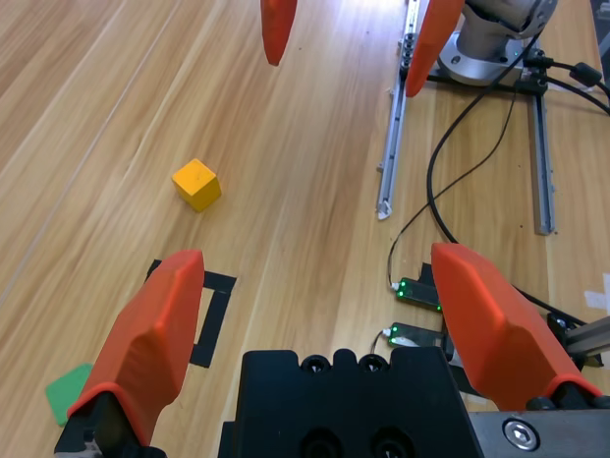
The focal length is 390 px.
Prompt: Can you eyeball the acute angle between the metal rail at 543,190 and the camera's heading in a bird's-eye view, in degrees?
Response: Approx. 13 deg.

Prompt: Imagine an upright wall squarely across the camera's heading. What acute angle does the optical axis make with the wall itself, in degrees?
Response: Approx. 28 deg.

